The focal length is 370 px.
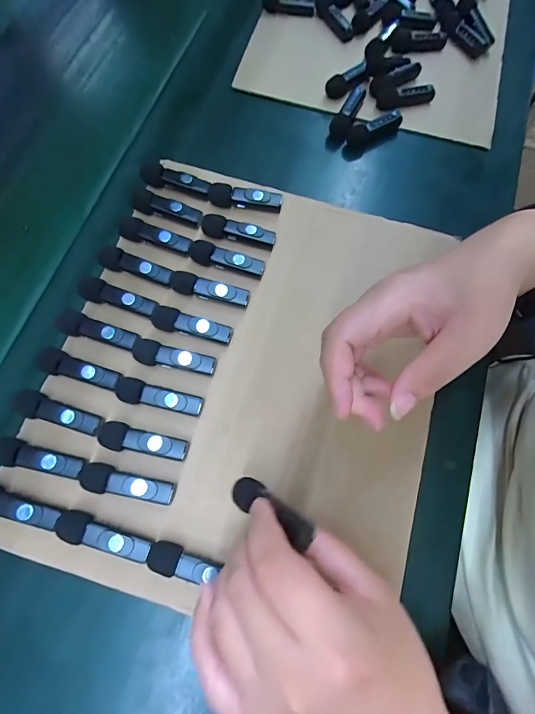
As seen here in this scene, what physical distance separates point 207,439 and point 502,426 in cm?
27.1

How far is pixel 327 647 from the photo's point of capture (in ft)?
0.457

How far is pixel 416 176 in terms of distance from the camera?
0.386 metres

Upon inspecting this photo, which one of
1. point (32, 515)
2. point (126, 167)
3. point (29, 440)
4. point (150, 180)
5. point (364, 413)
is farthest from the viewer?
point (126, 167)

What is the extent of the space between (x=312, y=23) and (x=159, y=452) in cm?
51.9

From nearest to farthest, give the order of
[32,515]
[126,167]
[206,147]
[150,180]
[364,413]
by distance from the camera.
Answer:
1. [364,413]
2. [32,515]
3. [150,180]
4. [126,167]
5. [206,147]

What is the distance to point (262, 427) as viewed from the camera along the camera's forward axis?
288mm

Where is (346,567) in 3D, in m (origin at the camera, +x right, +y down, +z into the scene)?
(0.040, 0.108, 0.188)

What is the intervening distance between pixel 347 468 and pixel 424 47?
48.1cm

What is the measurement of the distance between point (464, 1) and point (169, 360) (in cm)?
53.7

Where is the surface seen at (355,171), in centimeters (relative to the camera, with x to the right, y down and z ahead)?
(9.2, -19.5, 38.6)

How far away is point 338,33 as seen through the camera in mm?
440

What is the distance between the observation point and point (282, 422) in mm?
290

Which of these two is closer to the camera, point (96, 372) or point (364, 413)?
point (364, 413)

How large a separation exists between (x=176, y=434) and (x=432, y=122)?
0.542 metres

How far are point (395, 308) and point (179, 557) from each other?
0.208 meters

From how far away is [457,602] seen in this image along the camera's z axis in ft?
0.997

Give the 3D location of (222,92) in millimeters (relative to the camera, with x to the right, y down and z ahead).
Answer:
(-51, -297, 411)

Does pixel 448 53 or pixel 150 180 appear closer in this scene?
pixel 150 180

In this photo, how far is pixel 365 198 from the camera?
0.380 metres

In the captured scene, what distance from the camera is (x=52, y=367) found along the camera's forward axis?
278mm

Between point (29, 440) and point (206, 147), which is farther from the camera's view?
point (206, 147)

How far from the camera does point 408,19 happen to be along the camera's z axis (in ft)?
1.419
